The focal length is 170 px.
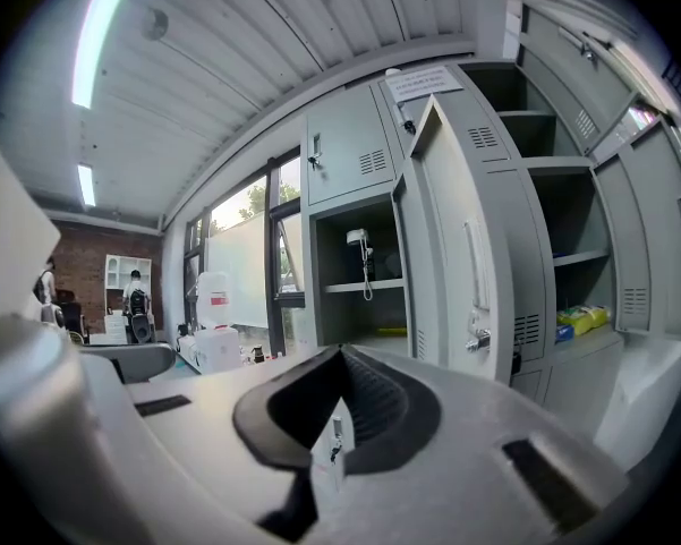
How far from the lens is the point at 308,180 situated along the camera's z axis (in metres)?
0.480

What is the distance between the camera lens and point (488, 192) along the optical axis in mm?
110

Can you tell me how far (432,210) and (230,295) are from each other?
1515 mm

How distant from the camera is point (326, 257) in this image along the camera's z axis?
0.531 meters

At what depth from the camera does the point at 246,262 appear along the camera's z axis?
1820 mm

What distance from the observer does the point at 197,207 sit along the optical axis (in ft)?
7.686

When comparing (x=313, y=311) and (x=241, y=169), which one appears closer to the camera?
(x=313, y=311)

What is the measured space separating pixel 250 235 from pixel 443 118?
2042 millimetres

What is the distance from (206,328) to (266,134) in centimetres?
182.1

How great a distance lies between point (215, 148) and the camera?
5.065ft

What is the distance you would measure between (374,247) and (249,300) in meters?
1.648

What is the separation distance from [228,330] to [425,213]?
151.7cm

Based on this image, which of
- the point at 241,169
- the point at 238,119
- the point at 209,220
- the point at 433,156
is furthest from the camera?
the point at 209,220

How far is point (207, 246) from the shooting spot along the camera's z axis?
2.309m

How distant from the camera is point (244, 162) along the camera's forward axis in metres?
1.585

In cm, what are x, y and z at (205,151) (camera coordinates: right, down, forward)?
(-173.3, -151.7, 152.5)

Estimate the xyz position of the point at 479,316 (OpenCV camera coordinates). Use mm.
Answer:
(133, 44, 135)

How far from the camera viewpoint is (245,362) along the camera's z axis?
1345 mm

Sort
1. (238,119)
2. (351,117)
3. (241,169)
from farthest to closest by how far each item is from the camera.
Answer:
(241,169)
(238,119)
(351,117)

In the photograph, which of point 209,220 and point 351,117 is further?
point 209,220

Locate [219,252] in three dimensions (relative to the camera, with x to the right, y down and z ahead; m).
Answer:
(-1.739, -0.272, 2.135)

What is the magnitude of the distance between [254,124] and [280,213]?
0.984 m

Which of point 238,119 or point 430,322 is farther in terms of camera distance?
point 238,119
